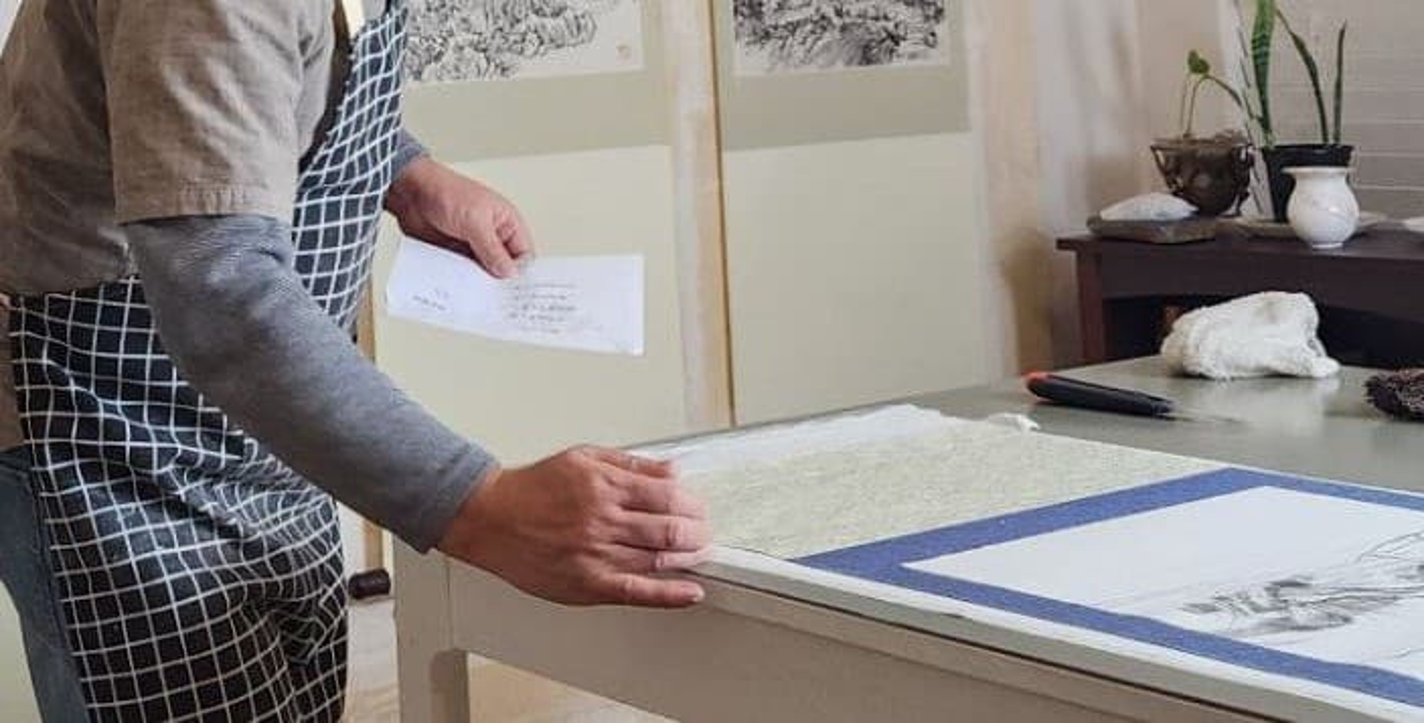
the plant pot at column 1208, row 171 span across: 0.15m
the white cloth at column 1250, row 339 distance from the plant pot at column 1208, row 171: 2.04m
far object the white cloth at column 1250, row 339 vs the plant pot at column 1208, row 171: The plant pot
